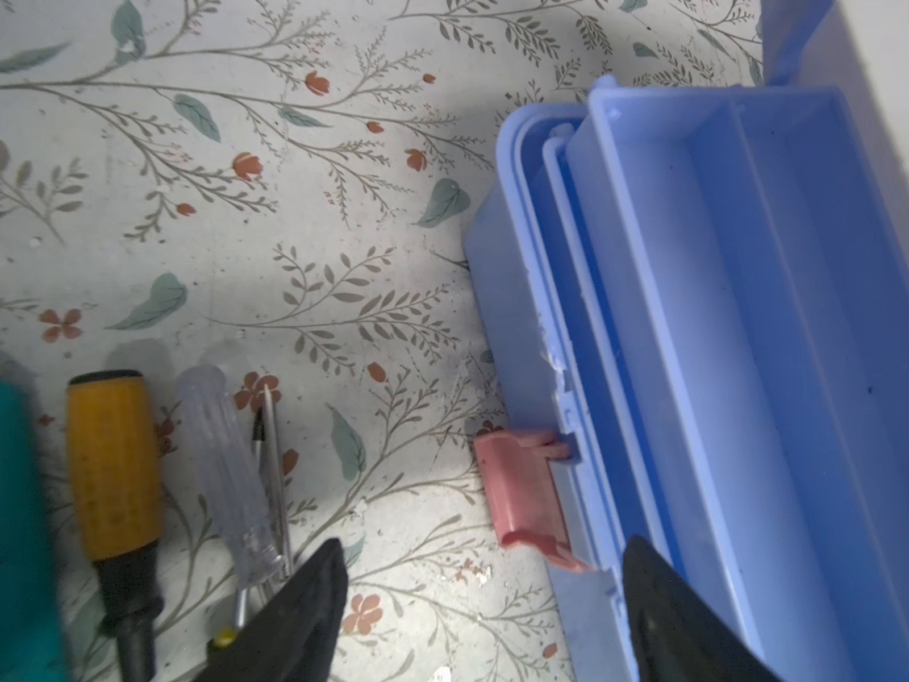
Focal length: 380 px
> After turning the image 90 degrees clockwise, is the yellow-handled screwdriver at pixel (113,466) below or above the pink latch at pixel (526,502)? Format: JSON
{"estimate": "above"}
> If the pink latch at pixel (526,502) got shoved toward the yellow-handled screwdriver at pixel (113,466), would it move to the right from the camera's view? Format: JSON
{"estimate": "no"}
